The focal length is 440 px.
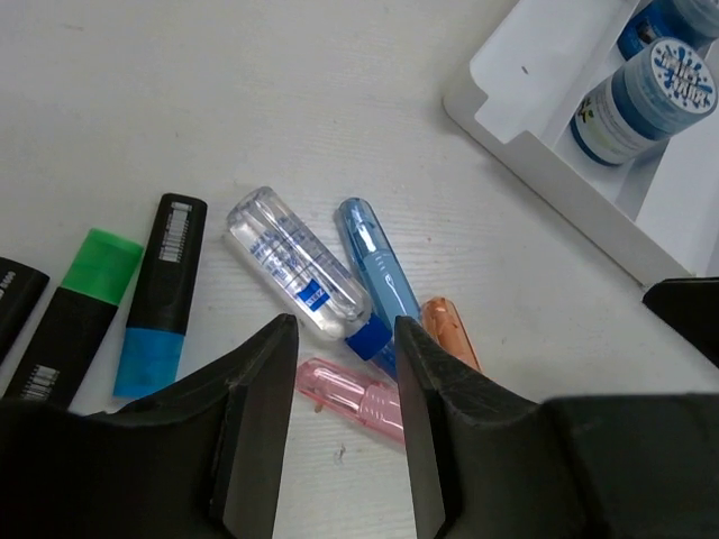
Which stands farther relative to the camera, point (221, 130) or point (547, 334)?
point (547, 334)

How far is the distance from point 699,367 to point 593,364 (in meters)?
0.107

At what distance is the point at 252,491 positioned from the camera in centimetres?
9.0

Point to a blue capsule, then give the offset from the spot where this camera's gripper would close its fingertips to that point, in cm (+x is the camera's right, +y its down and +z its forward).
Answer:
(376, 270), offset (1.4, -2.0, 10.7)

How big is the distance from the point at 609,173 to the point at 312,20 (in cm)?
25.8

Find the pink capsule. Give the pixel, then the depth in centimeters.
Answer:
[354, 401], 23.6 centimeters

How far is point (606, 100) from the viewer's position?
0.320 metres

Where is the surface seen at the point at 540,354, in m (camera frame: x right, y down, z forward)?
(0.120, 0.053, 0.295)

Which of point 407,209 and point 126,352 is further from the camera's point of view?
point 407,209

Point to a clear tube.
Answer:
(293, 276)

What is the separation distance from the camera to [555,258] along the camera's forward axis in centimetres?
32.0

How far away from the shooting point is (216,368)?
96 millimetres

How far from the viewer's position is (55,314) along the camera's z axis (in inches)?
7.80

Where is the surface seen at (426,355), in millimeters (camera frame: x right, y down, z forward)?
(15, 19, 104)

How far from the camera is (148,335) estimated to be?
0.208 m

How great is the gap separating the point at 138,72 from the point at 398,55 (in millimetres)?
175

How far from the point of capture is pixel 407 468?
0.247 meters

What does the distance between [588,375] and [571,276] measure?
0.071 m

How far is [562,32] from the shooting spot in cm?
38.3

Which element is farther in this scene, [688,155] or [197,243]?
[688,155]
